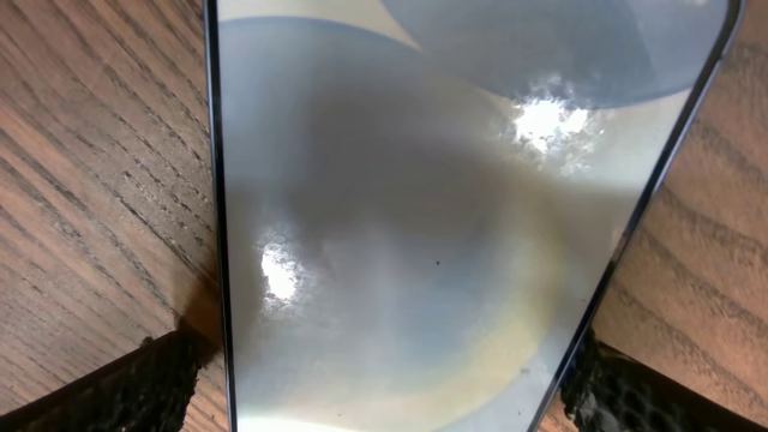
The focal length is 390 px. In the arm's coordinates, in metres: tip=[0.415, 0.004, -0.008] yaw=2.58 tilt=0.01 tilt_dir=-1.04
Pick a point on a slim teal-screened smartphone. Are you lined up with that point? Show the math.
Slim teal-screened smartphone: at (408, 240)
Spot straight below the gripper: (381, 354)
Error right in the image ≈ 0.006 m
Error up in the image ≈ 0.032 m
Image right, in the arm's axes = (cos(yaw), sin(yaw)) = (cos(2.58), sin(2.58)) = (-0.846, 0.533)
Image up, in the arm's axes = (-sin(yaw), cos(yaw)) = (-0.533, -0.846)
Move = error right × image right + error up × image up = 0.006 × (-0.846, 0.533) + 0.032 × (-0.533, -0.846) = (-0.022, -0.024) m
New position = tip + move = (0.415, 0.004) + (-0.022, -0.024) = (0.393, -0.020) m
Distance to move = √((-0.022)² + (-0.024)²) = 0.033 m
Lined up (within 0.02 m)? 0.033 ≥ 0.02, so no
